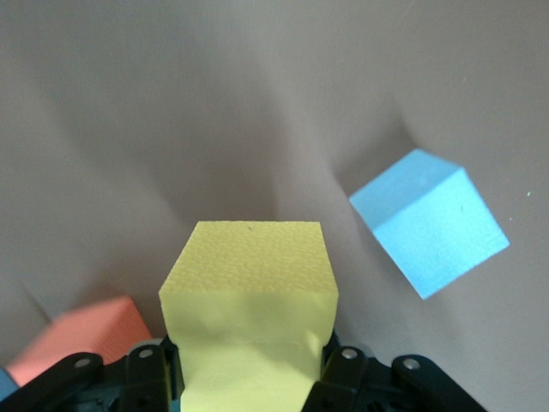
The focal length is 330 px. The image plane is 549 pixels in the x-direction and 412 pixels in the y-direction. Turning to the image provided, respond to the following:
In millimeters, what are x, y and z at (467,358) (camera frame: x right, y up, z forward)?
(172, -134, 298)

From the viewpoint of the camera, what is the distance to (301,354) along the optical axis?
0.120m

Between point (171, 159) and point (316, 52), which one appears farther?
point (171, 159)

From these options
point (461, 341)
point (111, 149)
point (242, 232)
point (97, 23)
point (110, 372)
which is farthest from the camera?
point (461, 341)

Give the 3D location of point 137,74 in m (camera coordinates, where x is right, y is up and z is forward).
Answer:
(-0.091, 0.088, 0.214)

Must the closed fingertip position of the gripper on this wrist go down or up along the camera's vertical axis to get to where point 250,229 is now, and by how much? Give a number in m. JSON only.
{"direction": "up", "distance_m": 0.053}

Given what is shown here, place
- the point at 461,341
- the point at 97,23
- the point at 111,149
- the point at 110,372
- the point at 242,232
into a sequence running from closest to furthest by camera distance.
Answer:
the point at 110,372 < the point at 242,232 < the point at 97,23 < the point at 111,149 < the point at 461,341

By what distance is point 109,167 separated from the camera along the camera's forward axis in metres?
0.234

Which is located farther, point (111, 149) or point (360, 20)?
point (111, 149)

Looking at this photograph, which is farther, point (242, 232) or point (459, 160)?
point (459, 160)

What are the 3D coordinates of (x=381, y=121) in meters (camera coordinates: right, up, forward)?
(0.071, 0.061, 0.228)

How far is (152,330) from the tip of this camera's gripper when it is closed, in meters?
0.158

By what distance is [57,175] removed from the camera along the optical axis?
23.4 cm

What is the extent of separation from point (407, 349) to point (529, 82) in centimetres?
22.8

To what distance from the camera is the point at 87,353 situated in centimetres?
11.2

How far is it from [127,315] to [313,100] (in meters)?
0.214

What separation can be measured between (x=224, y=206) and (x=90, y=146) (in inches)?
3.97

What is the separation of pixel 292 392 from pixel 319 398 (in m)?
0.048

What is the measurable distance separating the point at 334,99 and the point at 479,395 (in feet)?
1.007

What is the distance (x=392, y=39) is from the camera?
0.692ft

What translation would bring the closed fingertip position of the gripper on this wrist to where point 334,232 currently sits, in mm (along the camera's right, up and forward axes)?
(54, 45, 90)

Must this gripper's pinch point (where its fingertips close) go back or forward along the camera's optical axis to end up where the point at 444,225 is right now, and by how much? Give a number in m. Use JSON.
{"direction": "forward", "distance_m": 0.022}

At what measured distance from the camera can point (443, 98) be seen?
0.224m

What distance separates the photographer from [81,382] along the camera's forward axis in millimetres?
99

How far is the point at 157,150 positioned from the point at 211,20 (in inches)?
3.59

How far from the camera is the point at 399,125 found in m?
0.229

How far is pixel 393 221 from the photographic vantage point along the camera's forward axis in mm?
185
